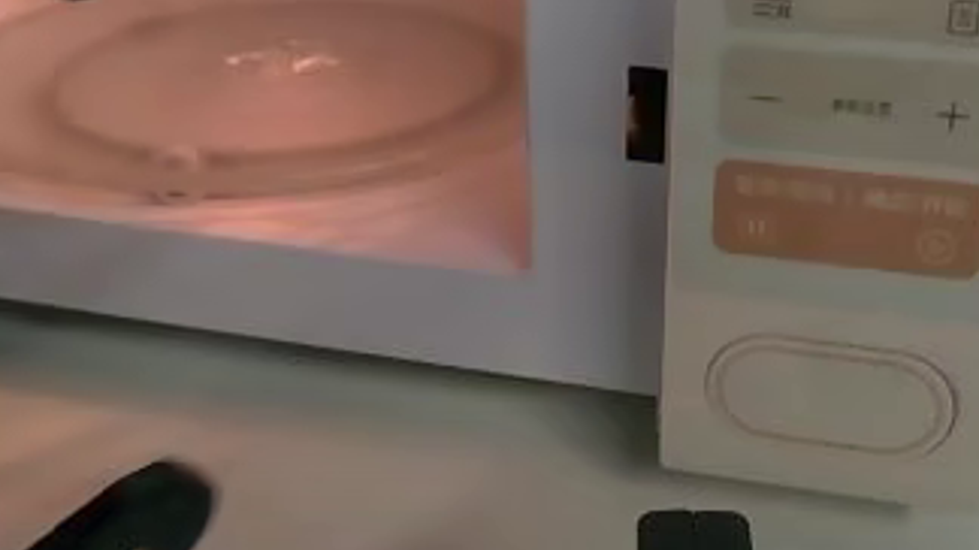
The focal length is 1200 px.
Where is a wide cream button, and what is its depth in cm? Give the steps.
Location: (832, 391)
Endpoints: (707, 377), (956, 411)
Size in the image = √((956 − 707)² + (411 − 377)²) = 251 px
True size ≈ 5.8 cm
Distance = focal length × true size ÷ size in the image = 1200 × 5.8 ÷ 251 = 27.7 cm
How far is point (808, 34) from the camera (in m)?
0.25
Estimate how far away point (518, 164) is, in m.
0.38
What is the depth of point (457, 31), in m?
0.50
